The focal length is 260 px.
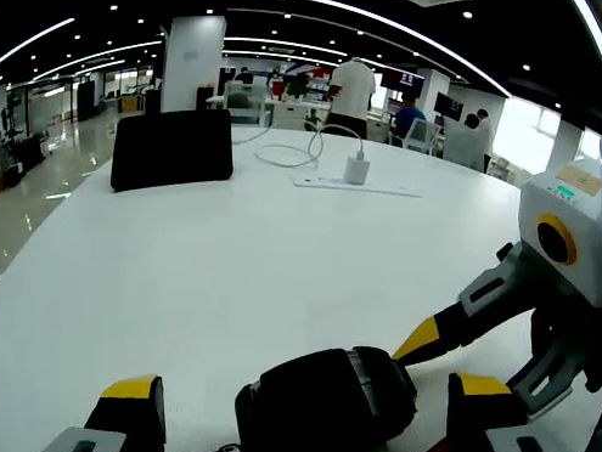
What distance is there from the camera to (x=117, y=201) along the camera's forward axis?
0.338m

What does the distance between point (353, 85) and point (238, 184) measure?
2.816 metres

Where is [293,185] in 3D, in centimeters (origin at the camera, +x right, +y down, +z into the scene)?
(-1.4, -7.4, 46.3)

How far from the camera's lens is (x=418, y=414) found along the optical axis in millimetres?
135

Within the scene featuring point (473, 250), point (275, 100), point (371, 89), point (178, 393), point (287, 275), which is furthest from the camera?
point (275, 100)

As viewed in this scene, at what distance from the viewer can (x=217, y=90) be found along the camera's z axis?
4538 mm

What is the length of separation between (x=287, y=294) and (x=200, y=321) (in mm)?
83

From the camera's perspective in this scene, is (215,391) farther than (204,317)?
No

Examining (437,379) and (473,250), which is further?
(473,250)

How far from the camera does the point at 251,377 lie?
154 mm

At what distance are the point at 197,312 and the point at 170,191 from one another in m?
0.260

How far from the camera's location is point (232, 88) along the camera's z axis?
2615 mm

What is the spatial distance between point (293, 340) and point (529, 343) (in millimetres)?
284

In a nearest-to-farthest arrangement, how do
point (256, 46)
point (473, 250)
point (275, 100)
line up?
point (473, 250) → point (275, 100) → point (256, 46)

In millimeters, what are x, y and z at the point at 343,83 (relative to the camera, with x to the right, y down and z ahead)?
(468, -1700, 2689)

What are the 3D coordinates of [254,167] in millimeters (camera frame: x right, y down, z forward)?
(-96, -123, 521)

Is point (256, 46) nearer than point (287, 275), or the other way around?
point (287, 275)

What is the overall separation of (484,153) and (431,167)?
40.71 inches

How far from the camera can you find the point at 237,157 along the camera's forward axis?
56.9 centimetres

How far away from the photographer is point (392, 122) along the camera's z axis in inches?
123.88

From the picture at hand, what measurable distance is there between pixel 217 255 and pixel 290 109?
10.422 ft

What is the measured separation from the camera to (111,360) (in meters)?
0.137

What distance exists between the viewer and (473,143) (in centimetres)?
140.2
